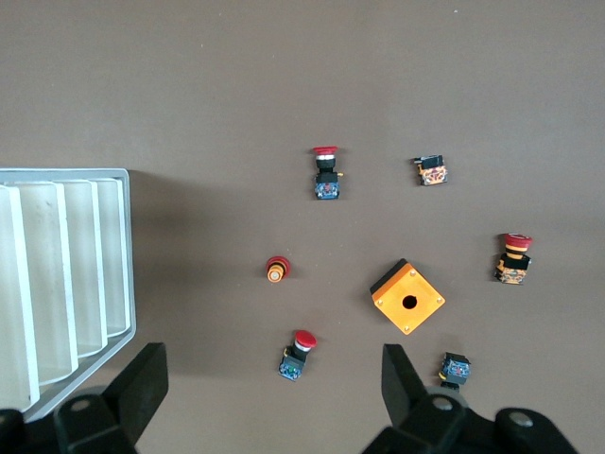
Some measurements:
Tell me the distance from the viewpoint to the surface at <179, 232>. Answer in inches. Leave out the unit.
23.6
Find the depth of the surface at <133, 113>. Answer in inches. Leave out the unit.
22.4
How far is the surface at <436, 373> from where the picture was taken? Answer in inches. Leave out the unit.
24.4
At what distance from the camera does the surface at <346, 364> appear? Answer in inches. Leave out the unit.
24.6
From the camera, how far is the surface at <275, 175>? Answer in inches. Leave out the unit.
22.6
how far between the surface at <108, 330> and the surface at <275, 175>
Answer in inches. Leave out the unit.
14.2
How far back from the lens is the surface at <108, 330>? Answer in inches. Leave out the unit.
22.6
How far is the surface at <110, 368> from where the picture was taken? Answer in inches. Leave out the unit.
25.5
